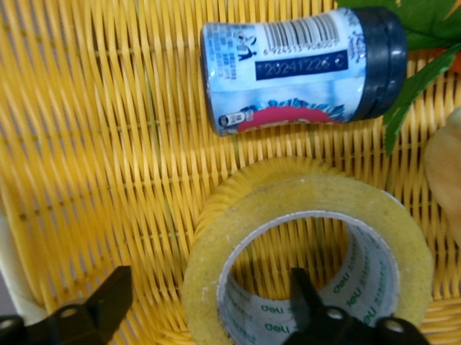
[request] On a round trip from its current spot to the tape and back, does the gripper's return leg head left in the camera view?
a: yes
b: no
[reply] a
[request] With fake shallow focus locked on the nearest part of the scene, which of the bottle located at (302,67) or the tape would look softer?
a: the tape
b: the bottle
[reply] a
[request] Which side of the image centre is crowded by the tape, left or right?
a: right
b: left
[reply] a
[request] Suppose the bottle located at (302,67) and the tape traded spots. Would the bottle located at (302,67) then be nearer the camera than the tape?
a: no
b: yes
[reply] a
